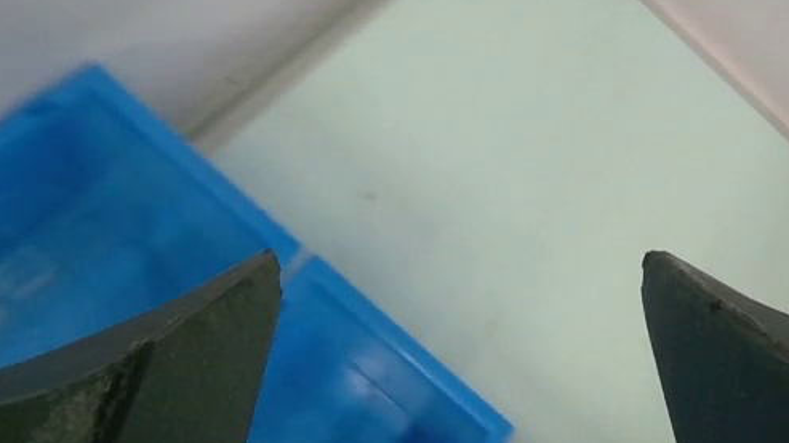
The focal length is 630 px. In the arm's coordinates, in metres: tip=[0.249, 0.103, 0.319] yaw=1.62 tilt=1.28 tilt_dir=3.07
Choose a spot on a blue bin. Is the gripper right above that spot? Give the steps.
Blue bin: pixel (87, 216)
Going straight down, the gripper lands at: (298, 372)
Gap right in the image ≈ -0.142 m
Gap up in the image ≈ 0.091 m
Image right, in the arm's axes = (cos(yaw), sin(yaw)) = (cos(1.62), sin(1.62)) = (-0.049, 0.999)
Image up, in the arm's axes = (-sin(yaw), cos(yaw)) = (-0.999, -0.049)
Move = gap right * image right + gap up * image up = -0.142 * (-0.049, 0.999) + 0.091 * (-0.999, -0.049) = (-0.084, -0.146) m
Target = tip + move = (0.249, 0.103) + (-0.084, -0.146) = (0.165, -0.043) m
Length of the move = sqrt((-0.084)^2 + (-0.146)^2) = 0.168 m
Lined up (within 0.02 m)? 0.168 >= 0.02, so no
